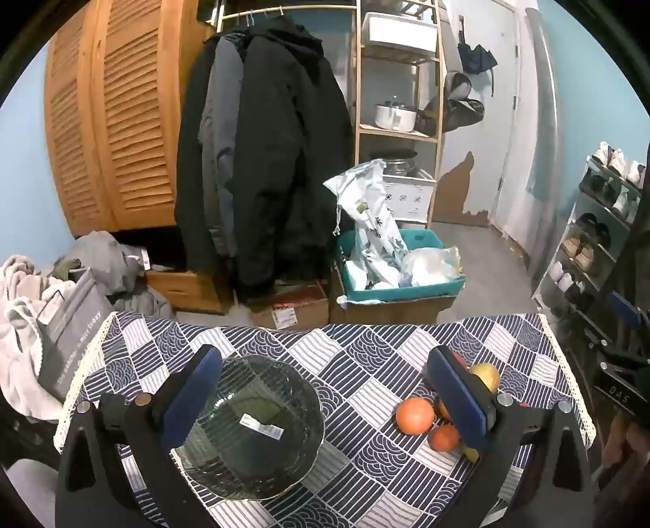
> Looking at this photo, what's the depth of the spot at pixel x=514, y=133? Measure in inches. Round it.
47 inches
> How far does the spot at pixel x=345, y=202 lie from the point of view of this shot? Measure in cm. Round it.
57 centimetres
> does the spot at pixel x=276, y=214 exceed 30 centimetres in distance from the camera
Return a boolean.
true
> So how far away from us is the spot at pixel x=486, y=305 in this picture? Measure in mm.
1054 millimetres
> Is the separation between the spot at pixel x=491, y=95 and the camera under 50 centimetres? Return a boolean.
false
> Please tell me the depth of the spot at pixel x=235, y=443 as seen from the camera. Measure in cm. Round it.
31 centimetres
